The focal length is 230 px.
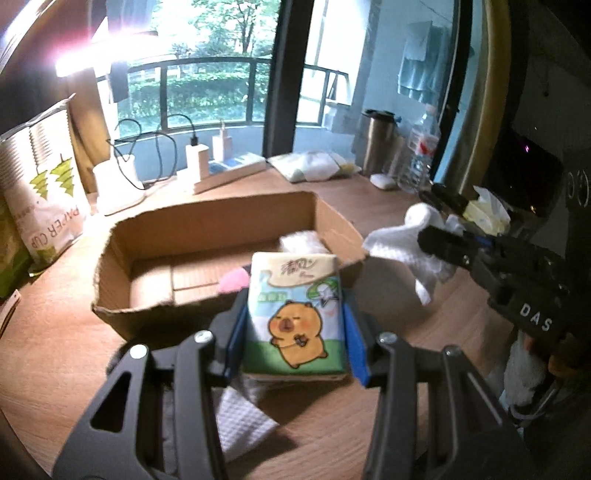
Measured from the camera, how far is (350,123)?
2070 mm

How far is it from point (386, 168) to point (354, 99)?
1.873 m

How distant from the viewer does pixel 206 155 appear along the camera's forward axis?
363 mm

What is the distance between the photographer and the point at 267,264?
11.5 centimetres

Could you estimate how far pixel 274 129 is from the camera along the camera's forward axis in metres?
0.554

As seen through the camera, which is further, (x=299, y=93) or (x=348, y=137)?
(x=348, y=137)

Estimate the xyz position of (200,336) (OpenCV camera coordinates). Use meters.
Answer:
(-0.036, 0.039, 0.077)

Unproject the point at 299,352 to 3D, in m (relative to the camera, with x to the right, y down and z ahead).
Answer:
(0.003, 0.049, 0.088)

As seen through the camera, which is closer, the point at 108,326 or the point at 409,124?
the point at 108,326

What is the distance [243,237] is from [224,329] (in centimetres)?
21.0

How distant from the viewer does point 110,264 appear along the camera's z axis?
173mm

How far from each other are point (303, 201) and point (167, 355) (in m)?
0.252

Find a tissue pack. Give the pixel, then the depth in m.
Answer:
[296,314], 0.098 m

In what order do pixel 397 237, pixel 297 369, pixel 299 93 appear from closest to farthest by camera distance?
1. pixel 297 369
2. pixel 397 237
3. pixel 299 93

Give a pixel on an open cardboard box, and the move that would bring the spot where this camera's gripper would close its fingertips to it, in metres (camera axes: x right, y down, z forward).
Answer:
(206, 228), offset (-0.105, -0.046, 0.130)

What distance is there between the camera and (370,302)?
247mm

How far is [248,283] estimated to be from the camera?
204mm

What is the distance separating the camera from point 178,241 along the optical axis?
25.2 cm

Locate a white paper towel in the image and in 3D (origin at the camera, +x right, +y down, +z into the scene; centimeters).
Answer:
[240, 424], at (-3.8, 13.5, 11.9)

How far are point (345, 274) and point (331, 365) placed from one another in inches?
5.11
